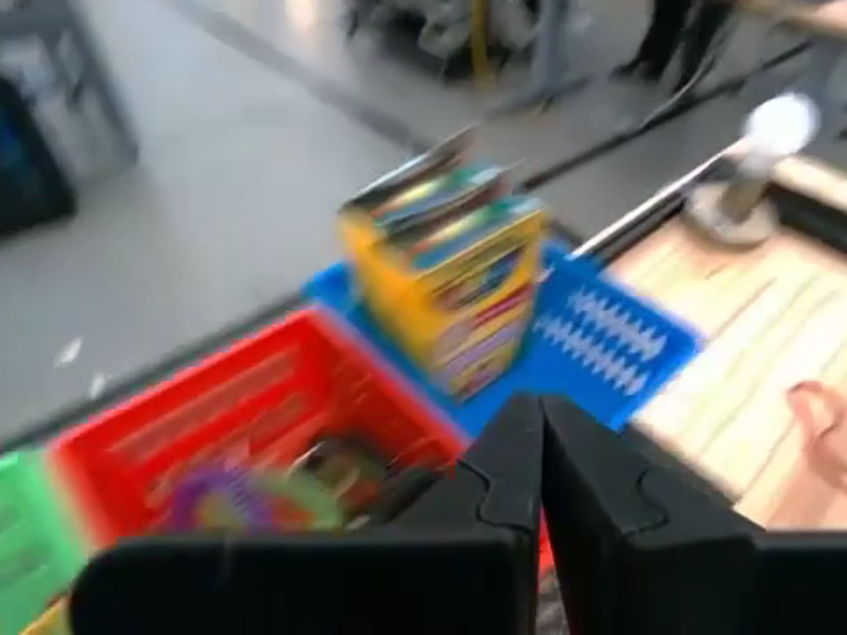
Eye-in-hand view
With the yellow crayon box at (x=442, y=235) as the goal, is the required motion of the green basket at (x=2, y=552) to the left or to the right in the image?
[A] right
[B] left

A

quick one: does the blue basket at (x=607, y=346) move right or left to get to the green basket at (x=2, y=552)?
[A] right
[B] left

B

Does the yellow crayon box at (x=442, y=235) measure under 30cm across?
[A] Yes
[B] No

A

